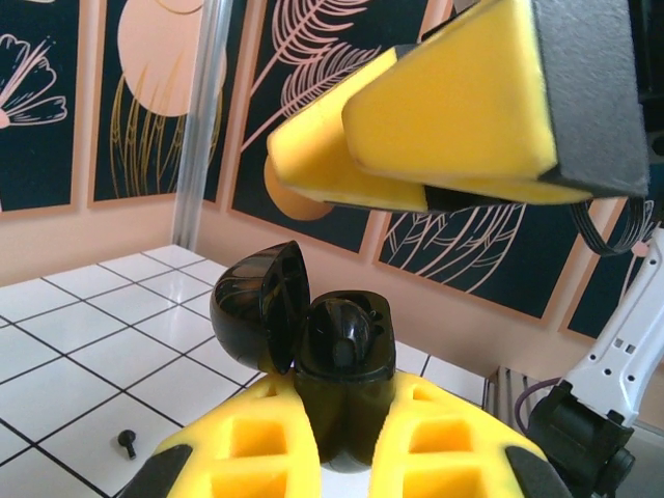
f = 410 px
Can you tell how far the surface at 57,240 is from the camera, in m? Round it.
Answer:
0.68
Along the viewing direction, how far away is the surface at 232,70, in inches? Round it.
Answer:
33
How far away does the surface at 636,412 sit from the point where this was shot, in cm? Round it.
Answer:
37
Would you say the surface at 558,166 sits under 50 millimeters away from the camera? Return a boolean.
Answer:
false
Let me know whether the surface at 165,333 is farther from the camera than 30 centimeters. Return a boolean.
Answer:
true
